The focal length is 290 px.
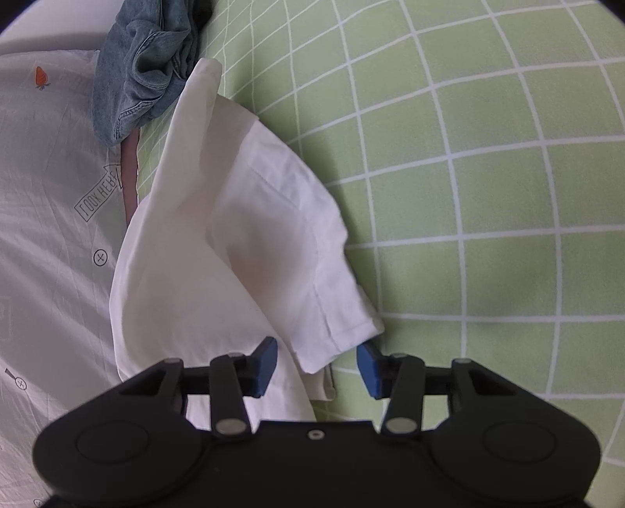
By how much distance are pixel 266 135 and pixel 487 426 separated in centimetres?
18.9

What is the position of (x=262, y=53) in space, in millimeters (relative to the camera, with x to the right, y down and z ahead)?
(-49, -185, 193)

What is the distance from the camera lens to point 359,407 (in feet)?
0.561

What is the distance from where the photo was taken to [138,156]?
0.450m

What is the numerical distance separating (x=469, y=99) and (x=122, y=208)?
21.86 inches

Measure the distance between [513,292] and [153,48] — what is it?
402 mm

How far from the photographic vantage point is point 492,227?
0.109 m

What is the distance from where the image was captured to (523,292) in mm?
104

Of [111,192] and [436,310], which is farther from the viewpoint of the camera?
[111,192]

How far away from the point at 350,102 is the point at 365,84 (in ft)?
0.046

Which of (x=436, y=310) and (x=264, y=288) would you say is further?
(x=264, y=288)

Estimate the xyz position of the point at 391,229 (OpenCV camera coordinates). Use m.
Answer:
(0.036, -0.021, 0.142)

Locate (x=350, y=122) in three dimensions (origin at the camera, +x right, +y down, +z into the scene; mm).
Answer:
(17, -83, 148)

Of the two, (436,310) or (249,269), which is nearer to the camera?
(436,310)

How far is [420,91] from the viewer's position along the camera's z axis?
119 mm

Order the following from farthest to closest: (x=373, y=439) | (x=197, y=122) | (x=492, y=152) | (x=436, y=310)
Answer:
(x=197, y=122)
(x=436, y=310)
(x=492, y=152)
(x=373, y=439)

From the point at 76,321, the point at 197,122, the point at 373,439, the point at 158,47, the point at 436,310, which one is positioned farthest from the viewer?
the point at 76,321

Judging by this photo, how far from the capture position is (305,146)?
17.5cm

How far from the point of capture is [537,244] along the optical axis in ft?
0.318

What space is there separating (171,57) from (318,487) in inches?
15.84

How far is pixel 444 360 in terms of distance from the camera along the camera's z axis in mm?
132

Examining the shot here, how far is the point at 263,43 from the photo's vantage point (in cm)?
19.0

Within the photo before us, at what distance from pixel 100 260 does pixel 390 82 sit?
0.525 m
